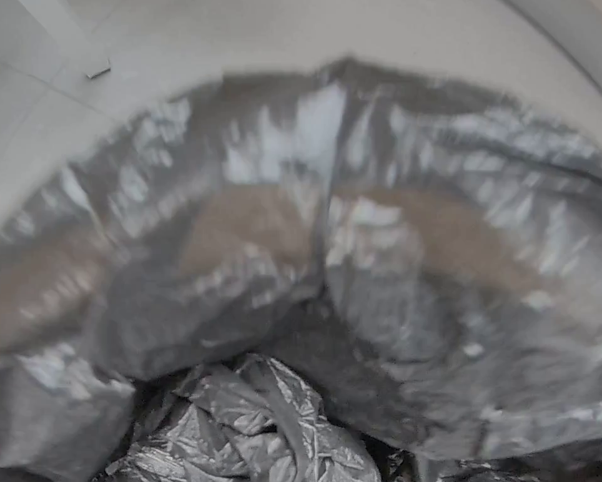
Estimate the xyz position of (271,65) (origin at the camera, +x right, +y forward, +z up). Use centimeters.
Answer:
(-2.5, 32.5, 18.0)

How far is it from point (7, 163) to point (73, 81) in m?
0.118

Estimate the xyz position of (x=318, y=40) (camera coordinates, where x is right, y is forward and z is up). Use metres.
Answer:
(0.023, 0.337, 0.214)

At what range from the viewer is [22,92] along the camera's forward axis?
0.986ft

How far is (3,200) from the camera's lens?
27.3cm

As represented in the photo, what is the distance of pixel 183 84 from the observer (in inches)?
12.33

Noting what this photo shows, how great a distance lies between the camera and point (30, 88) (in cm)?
30.2

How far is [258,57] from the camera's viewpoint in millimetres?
326

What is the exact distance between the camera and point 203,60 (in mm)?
321

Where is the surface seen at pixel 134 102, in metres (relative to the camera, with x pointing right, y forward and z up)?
(-0.162, 0.305, 0.150)

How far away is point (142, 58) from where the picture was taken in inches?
12.50

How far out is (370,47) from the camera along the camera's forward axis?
0.341m

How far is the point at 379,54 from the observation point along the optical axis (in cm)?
34.0
